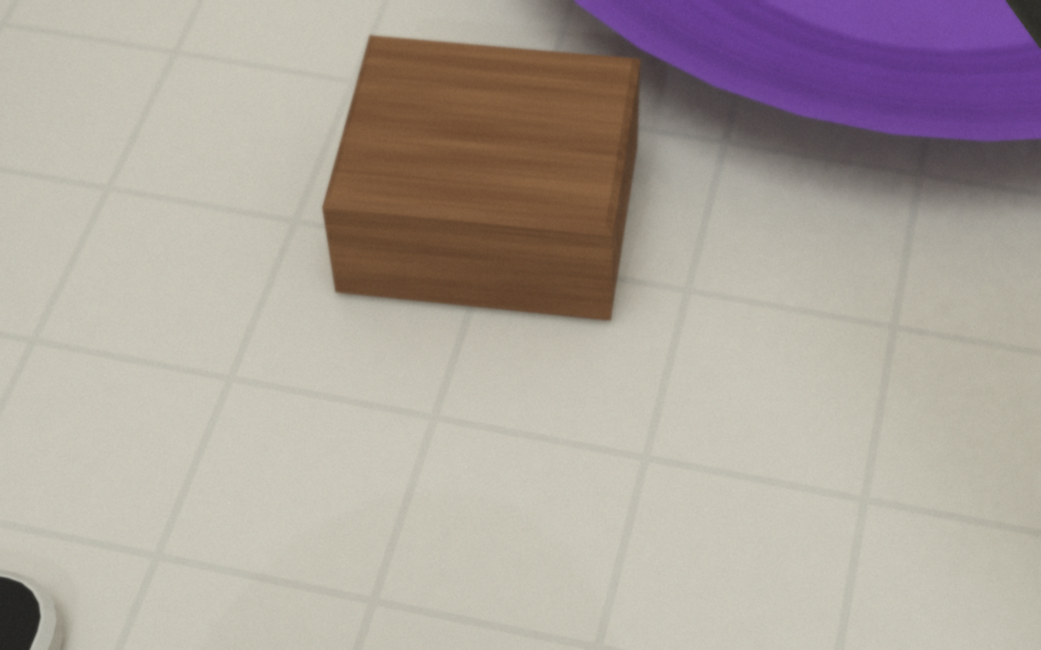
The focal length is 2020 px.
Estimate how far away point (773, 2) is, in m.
0.391
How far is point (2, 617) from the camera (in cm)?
30.7
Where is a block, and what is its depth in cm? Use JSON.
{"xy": [485, 177], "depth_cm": 33.7}
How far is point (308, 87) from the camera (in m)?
0.386
